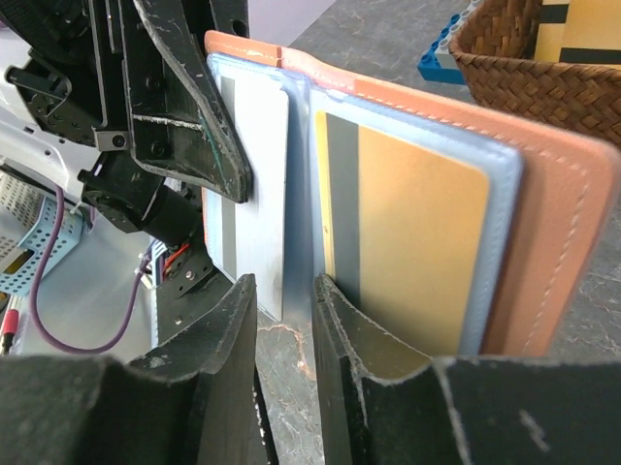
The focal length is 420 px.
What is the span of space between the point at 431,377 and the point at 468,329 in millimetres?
68

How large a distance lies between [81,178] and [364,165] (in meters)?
0.386

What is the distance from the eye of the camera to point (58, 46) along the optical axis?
24.6 centimetres

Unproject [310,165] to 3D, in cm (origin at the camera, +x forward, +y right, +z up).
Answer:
(13.0, 0.0, 2.1)

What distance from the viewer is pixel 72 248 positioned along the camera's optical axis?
30.05 inches

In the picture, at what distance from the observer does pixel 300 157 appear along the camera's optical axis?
5.18 inches

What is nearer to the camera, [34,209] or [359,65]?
[359,65]

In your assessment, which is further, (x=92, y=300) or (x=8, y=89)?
(x=92, y=300)

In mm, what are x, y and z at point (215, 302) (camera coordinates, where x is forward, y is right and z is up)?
(435, -100, -74)

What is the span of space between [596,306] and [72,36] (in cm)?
34.2

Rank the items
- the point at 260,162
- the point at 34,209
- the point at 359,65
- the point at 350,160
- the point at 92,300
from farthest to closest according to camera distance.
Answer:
the point at 34,209, the point at 92,300, the point at 359,65, the point at 260,162, the point at 350,160

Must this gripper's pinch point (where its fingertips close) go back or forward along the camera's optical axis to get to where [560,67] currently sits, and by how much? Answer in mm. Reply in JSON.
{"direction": "forward", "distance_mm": 89}

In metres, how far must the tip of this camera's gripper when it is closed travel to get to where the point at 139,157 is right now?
0.102

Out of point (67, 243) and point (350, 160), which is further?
point (67, 243)

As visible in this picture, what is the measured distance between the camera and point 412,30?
472mm

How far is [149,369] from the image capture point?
0.068m

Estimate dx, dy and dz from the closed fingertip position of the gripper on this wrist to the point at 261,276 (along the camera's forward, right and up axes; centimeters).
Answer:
(1.2, -1.0, 0.0)

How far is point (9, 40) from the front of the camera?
290mm

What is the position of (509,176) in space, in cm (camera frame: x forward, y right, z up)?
(8.1, 3.8, 1.1)

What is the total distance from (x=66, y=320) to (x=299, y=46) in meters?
0.555

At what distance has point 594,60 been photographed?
0.301 m

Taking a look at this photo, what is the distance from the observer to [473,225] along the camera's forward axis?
9.0 cm

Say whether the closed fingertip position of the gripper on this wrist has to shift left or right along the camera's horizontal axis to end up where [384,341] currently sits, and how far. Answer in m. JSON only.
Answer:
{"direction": "right", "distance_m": 0.025}

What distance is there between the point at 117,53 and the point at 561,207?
0.605ft

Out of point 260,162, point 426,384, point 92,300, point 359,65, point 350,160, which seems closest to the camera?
point 426,384

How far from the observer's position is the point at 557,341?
242 mm

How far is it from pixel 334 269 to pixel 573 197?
2.81 inches
